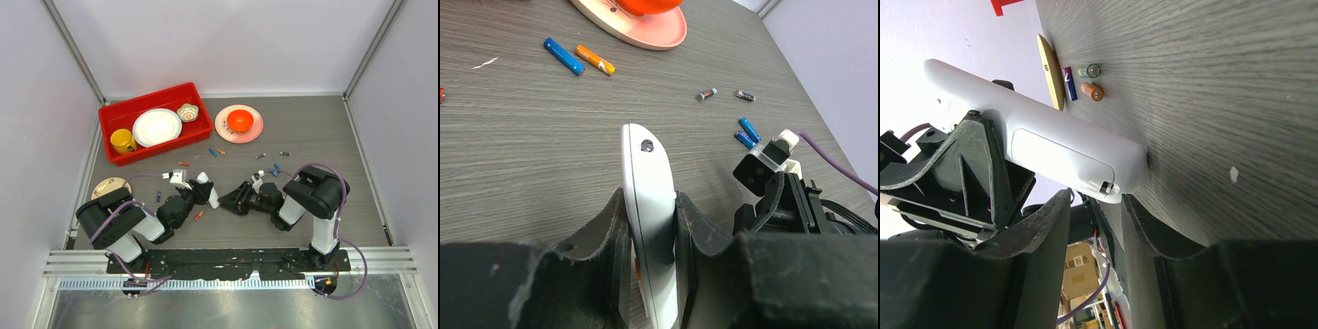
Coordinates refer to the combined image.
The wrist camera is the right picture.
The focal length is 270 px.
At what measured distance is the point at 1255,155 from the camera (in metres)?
0.070

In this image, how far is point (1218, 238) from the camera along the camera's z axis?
0.326ft

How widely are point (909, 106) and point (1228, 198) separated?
71.0cm

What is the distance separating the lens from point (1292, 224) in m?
0.064

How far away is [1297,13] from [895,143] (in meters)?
0.290

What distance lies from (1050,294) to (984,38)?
2.094ft

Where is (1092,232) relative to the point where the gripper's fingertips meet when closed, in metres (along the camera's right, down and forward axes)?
(-0.011, 0.099, 0.309)

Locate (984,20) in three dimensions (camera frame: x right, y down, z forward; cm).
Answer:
(-24.9, -31.0, 57.4)

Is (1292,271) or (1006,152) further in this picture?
(1006,152)

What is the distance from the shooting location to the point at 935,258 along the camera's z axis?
0.108 feet

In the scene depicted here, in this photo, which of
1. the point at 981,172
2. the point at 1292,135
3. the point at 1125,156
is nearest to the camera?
the point at 1292,135

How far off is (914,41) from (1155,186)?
25.31 inches

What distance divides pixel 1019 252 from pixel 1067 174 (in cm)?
8.7

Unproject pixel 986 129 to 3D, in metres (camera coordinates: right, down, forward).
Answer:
(-0.059, -0.018, 0.139)

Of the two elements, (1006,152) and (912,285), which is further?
(1006,152)

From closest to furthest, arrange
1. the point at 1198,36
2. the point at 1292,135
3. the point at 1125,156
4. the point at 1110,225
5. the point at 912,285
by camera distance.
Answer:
the point at 912,285 → the point at 1292,135 → the point at 1198,36 → the point at 1125,156 → the point at 1110,225

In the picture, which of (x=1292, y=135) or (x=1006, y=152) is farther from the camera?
(x=1006, y=152)

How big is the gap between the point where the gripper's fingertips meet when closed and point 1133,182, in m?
0.023

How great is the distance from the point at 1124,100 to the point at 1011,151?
7.4 centimetres

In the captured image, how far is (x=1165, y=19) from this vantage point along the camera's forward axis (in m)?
0.094

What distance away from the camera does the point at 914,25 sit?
0.547m

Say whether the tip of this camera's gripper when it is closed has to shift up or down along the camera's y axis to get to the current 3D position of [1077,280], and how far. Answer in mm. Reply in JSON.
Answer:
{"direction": "down", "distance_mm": 405}

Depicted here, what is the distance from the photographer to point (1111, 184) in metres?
0.145

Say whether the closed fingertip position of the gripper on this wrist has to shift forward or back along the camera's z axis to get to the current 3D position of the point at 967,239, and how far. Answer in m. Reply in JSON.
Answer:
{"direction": "forward", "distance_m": 0.078}

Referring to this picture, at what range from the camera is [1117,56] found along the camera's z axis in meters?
0.153

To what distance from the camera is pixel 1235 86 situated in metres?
0.069

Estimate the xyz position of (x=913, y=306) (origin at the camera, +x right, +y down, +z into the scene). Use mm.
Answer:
(-21, 16, 30)
